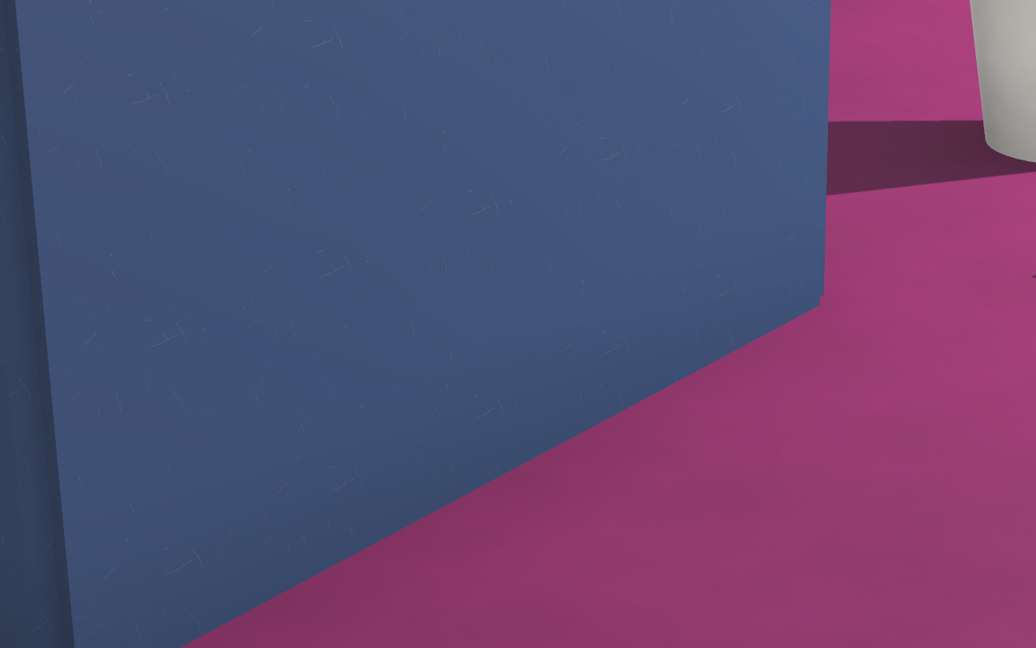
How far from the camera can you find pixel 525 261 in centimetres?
62.4

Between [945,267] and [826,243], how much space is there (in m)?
0.04

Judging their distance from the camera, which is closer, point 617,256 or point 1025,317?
point 617,256

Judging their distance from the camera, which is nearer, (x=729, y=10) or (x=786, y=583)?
(x=786, y=583)

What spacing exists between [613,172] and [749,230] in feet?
0.23

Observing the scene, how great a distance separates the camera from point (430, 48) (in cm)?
57.9

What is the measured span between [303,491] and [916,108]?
0.42m

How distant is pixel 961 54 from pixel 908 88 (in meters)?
0.05

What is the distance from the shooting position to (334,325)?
1.878ft

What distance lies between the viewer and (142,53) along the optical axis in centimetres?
50.9

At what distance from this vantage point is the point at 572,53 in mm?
621

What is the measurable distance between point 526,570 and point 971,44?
48.8 cm

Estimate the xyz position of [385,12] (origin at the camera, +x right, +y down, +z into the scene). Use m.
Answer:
(-0.029, -0.068, 0.564)

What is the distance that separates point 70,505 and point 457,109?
0.446ft

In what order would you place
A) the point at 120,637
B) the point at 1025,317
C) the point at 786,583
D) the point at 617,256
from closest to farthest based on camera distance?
the point at 120,637
the point at 786,583
the point at 617,256
the point at 1025,317

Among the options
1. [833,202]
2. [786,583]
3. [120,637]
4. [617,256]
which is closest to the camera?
[120,637]

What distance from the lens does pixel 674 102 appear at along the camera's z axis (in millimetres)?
661

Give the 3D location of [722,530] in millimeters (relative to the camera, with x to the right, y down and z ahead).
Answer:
(48, 48, 603)

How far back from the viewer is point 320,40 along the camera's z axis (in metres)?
0.55

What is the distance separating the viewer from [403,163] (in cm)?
58.0

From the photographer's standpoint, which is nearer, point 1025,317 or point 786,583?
point 786,583

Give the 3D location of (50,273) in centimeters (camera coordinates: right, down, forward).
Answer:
(-9.1, -1.0, 50.1)

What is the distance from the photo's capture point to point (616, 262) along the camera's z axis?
655 millimetres
